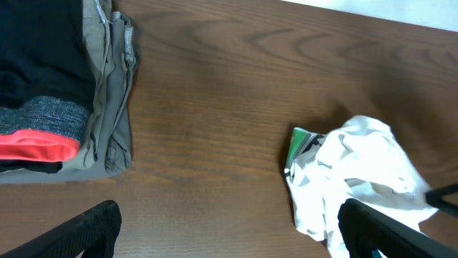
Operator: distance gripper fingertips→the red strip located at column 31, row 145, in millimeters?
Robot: 244 millimeters.
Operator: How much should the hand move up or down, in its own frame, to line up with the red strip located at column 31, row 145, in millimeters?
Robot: Down: 45 millimeters.
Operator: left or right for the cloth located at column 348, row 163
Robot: Right.
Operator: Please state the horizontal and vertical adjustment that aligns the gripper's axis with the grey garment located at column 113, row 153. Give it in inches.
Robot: Left: 6.1 inches, down: 3.5 inches.
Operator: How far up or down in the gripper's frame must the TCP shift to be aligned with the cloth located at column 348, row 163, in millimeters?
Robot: Down: 120 millimeters.
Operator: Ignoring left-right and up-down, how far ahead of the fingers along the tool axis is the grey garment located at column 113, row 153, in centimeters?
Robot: 18.8 centimeters.
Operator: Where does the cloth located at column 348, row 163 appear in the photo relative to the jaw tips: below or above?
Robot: Above.
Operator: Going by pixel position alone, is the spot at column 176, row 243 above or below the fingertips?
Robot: Below.
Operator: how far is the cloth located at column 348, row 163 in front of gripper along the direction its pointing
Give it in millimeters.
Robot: 209 millimeters.
